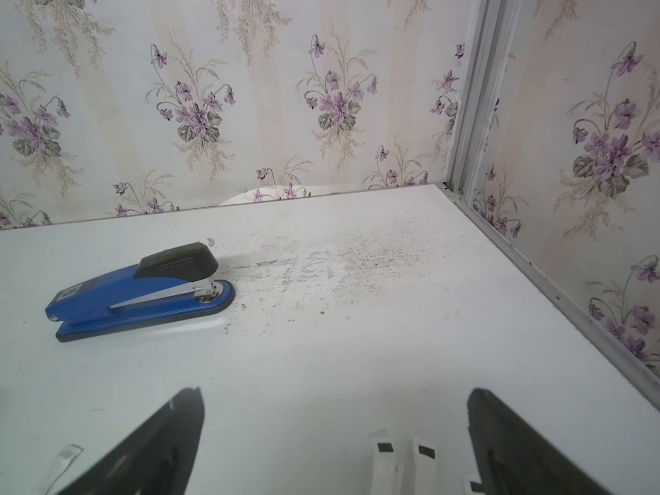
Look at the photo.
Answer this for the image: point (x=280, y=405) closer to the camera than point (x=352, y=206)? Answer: Yes.
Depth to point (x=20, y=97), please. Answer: About 37.8 cm.
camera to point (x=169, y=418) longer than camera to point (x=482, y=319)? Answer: No.
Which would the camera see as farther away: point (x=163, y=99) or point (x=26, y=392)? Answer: Point (x=163, y=99).
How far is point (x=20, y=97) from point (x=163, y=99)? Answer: About 18.8 cm.
